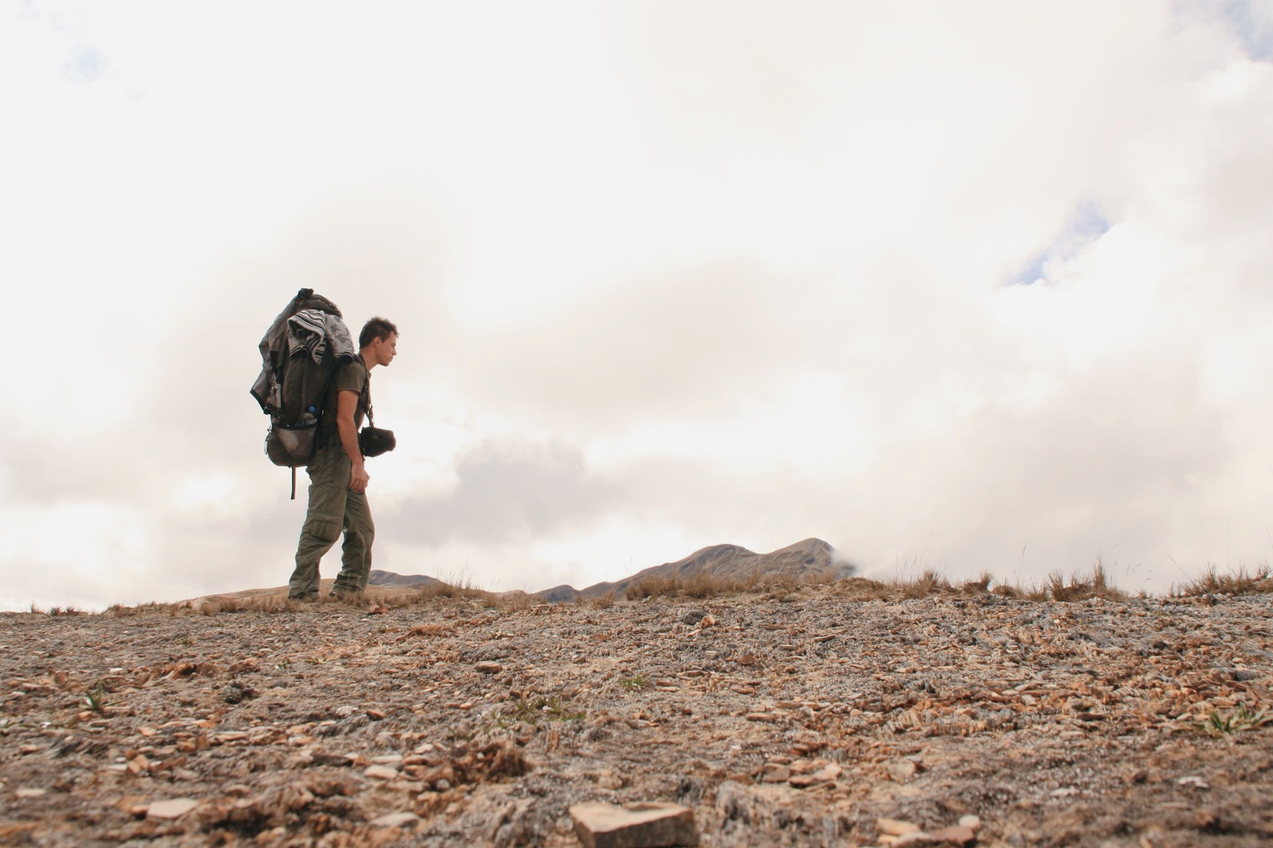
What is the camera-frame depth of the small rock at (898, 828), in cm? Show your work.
Opposite edges: (875, 826), (920, 831)
Physical size across the view ≈ 11.1 cm
Apparent size = √((920 − 875)² + (831 − 826)²) = 45 px
Focal length ≈ 780 px
Distance = focal length × physical size / apparent size = 780 × 11.1 / 45 = 192.4 cm
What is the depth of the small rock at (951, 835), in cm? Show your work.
Opposite edges: (928, 833), (975, 833)
Physical size across the view ≈ 11.2 cm
Apparent size = 975 − 928 = 47 px
Distance = focal length × physical size / apparent size = 780 × 11.2 / 47 = 185.9 cm
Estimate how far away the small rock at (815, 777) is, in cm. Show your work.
Opposite edges: (792, 785), (842, 769)
Physical size across the view ≈ 15.4 cm
Apparent size = √((842 − 792)² + (785 − 769)²) = 52 px
Distance = focal length × physical size / apparent size = 780 × 15.4 / 52 = 231.0 cm
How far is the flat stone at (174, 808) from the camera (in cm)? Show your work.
Opposite edges: (145, 812), (197, 805)
Physical size across the view ≈ 13.5 cm
Apparent size = √((197 − 145)² + (812 − 805)²) = 52 px
Distance = focal length × physical size / apparent size = 780 × 13.5 / 52 = 202.5 cm
